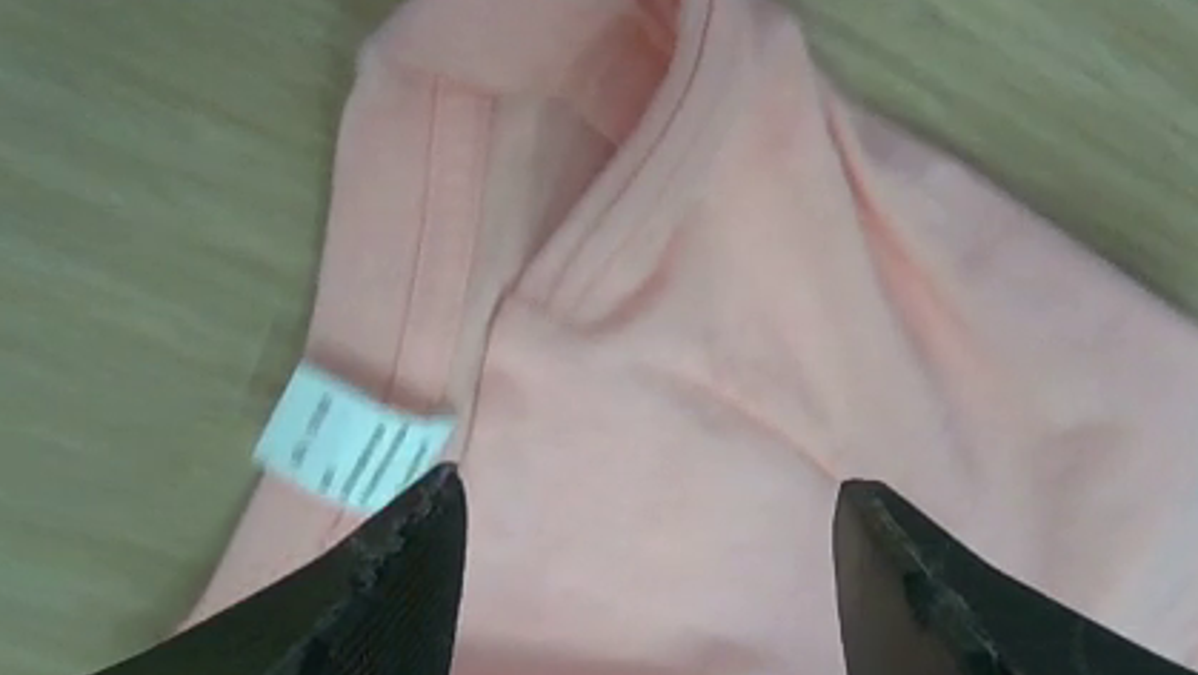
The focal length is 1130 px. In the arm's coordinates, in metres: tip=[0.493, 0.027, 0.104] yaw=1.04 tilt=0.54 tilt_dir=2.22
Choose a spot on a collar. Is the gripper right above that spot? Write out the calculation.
Collar: pixel (593, 87)
Going straight down, the gripper lands at: (568, 293)
Offset right in the picture ≈ 0.006 m
Offset up in the picture ≈ 0.041 m
Picture right, in the arm's axes = (cos(yaw), sin(yaw)) = (cos(1.04), sin(1.04)) = (0.506, 0.862)
Picture up, in the arm's axes = (-sin(yaw), cos(yaw)) = (-0.862, 0.506)
Move = offset right * picture right + offset up * picture up = 0.006 * (0.506, 0.862) + 0.041 * (-0.862, 0.506) = (-0.032, 0.026) m
Goal = tip + move = (0.493, 0.027) + (-0.032, 0.026) = (0.461, 0.053) m
Length of the move = sqrt((-0.032)^2 + 0.026^2) = 0.041 m
Lined up (within 0.02 m)? 0.041 >= 0.02, so no
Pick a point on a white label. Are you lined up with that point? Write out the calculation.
White label: pixel (353, 439)
Going straight down, the gripper lands at: (568, 293)
Offset right in the picture ≈ -0.043 m
Offset up in the picture ≈ -0.025 m
Picture right, in the arm's axes = (cos(yaw), sin(yaw)) = (cos(1.04), sin(1.04)) = (0.506, 0.862)
Picture up, in the arm's axes = (-sin(yaw), cos(yaw)) = (-0.862, 0.506)
Move = offset right * picture right + offset up * picture up = -0.043 * (0.506, 0.862) + (-0.025) * (-0.862, 0.506) = (0.000, -0.050) m
Goal = tip + move = (0.493, 0.027) + (0.000, -0.050) = (0.493, -0.023) m
Length of the move = sqrt(0.000^2 + (-0.050)^2) = 0.050 m
Lined up (within 0.02 m)? 0.050 >= 0.02, so no
